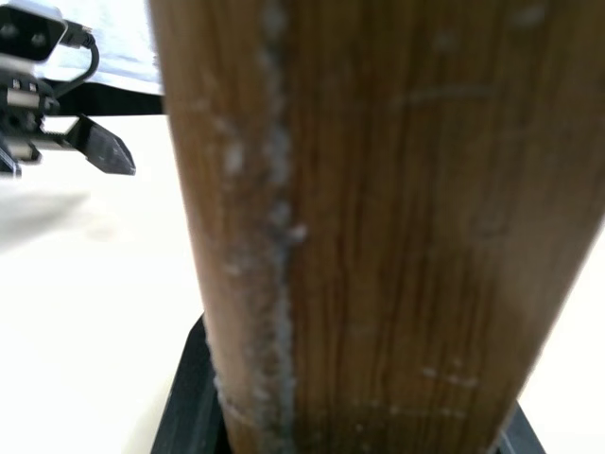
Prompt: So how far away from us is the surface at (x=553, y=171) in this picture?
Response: 3.4cm.

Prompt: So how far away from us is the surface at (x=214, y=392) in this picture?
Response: 6.0cm.

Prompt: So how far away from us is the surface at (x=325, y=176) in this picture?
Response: 3.6cm.

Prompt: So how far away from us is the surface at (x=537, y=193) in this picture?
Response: 3.5cm.

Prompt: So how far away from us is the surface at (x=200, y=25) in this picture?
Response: 3.2cm.

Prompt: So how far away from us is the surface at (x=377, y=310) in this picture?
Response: 4.2cm.

